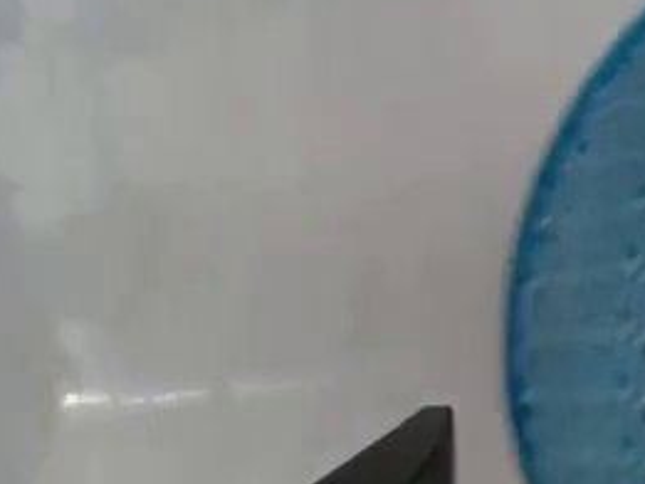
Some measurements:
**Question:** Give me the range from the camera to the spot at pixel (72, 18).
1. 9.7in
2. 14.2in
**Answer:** 1

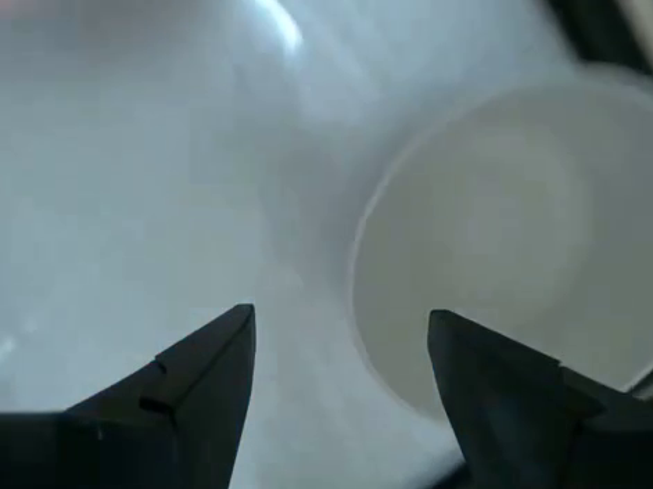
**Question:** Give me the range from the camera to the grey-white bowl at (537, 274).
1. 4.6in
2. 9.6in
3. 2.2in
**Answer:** 2

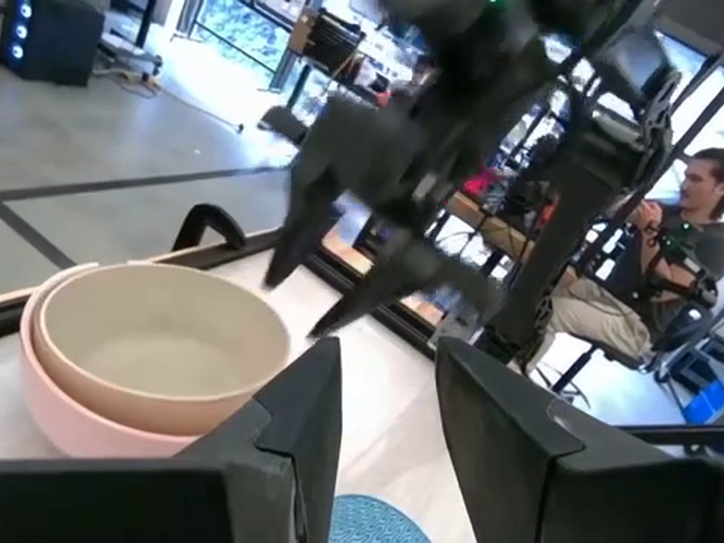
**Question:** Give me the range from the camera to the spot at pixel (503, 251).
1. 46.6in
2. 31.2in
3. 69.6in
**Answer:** 3

